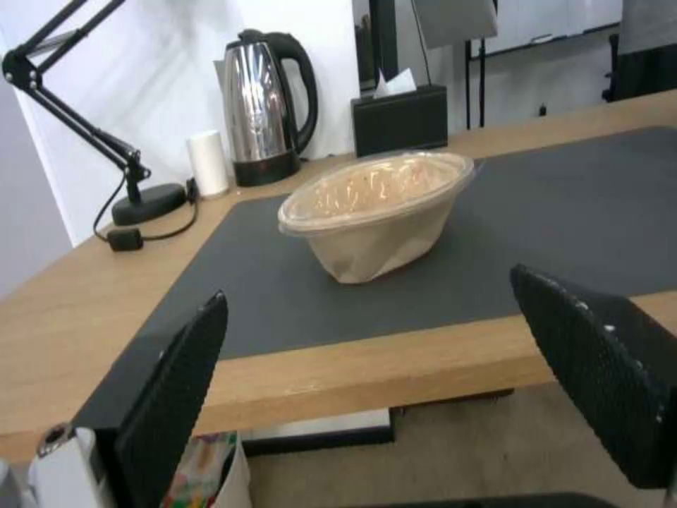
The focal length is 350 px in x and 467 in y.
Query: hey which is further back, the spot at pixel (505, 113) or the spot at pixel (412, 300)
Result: spot at pixel (505, 113)
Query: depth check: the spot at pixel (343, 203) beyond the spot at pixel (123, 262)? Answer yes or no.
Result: No.
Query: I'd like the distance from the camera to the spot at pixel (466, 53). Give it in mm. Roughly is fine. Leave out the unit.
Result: 2441
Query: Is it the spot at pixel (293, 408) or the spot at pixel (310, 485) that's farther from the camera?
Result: spot at pixel (310, 485)
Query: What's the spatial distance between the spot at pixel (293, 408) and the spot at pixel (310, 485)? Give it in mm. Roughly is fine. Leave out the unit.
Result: 939
